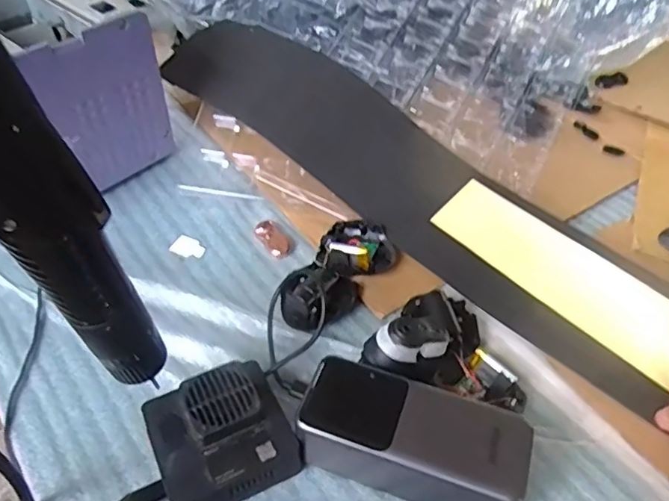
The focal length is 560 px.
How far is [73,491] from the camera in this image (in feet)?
1.087

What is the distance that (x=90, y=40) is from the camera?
45.0 cm

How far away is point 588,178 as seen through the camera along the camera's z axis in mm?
552

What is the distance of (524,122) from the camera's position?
579 mm

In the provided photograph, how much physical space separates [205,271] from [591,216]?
368 mm

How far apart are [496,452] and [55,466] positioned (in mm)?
266

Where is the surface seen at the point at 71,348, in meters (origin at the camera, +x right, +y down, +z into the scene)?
(-0.192, 0.072, 0.409)

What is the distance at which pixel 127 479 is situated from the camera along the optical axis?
335mm

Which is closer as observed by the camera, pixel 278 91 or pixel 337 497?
pixel 337 497

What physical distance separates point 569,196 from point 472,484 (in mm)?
331

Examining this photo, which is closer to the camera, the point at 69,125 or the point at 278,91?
the point at 69,125

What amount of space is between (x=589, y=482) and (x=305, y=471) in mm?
175

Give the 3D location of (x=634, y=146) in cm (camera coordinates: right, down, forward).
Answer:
(32.2, -11.1, 61.1)

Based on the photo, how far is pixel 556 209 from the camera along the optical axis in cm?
52.3

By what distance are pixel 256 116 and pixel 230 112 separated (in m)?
0.031

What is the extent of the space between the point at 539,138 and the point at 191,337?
1.247ft

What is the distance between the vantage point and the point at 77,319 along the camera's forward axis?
262 millimetres

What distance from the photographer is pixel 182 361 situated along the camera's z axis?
40.5 centimetres

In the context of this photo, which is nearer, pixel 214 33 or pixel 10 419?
pixel 10 419

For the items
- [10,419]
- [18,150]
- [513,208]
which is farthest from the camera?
[513,208]

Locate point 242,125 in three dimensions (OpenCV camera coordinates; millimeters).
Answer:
(-90, -121, 558)

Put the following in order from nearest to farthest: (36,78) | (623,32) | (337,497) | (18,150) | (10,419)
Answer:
(18,150)
(337,497)
(10,419)
(36,78)
(623,32)

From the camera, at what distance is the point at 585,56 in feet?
2.072
